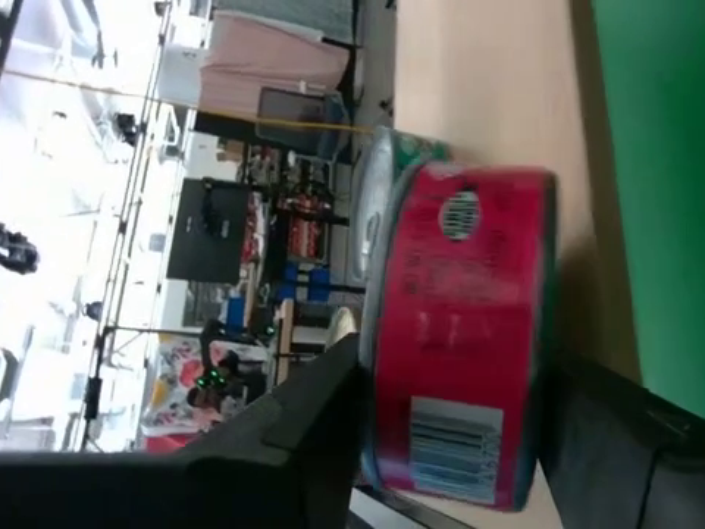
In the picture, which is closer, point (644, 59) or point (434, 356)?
point (434, 356)

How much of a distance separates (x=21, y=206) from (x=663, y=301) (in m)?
4.329

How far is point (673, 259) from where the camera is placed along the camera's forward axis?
26.5 cm

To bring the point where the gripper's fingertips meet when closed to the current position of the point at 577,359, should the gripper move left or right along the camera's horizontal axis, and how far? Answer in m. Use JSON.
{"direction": "right", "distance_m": 0.021}

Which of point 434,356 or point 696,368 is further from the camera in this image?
point 696,368

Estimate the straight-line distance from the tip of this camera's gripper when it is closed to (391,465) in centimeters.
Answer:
2.9

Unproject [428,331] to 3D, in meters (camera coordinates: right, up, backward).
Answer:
(0.013, -0.012, -0.083)

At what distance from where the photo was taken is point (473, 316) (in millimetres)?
81

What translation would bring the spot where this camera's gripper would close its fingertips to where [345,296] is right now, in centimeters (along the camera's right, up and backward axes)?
(-5.9, -20.7, -333.7)

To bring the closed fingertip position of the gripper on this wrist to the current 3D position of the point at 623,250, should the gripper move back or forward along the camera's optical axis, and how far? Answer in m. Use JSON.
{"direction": "forward", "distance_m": 0.023}

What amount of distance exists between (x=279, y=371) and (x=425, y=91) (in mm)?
2528

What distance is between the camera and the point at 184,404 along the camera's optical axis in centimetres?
432.6

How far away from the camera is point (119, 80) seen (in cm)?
427.7

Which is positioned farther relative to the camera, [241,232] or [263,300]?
[263,300]

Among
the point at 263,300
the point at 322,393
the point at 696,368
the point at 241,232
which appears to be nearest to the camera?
the point at 322,393

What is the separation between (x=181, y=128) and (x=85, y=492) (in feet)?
16.960

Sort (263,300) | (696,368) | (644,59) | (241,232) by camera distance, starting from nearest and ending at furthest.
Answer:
(696,368) < (644,59) < (241,232) < (263,300)

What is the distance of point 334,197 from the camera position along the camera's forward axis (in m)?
4.354

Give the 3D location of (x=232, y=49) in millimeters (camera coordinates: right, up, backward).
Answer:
(-1127, 2053, -4672)

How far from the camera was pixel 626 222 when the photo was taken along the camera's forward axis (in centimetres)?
30.6

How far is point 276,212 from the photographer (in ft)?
10.529

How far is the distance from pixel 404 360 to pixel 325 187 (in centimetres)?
439.8

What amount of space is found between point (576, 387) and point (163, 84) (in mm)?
5269

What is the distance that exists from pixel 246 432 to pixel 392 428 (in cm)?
3.3

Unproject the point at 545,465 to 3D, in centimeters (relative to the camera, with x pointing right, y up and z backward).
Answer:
(3.7, -3.8, -8.7)

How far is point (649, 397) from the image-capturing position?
0.068 metres

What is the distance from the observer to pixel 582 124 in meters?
0.143
